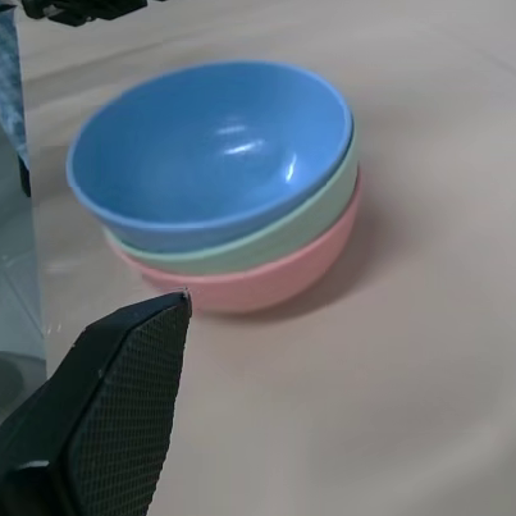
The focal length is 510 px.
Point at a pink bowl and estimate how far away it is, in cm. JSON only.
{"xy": [254, 290], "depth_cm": 23.4}
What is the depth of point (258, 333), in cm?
27.1
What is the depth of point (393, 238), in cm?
31.0
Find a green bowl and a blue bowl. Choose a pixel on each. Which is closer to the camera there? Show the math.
Green bowl: pixel (314, 217), depth ≈ 22.6 cm
Blue bowl: pixel (211, 151), depth ≈ 31.5 cm
Compare the depths: 22.6 < 31.5
Answer: green bowl
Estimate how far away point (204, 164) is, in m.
0.316
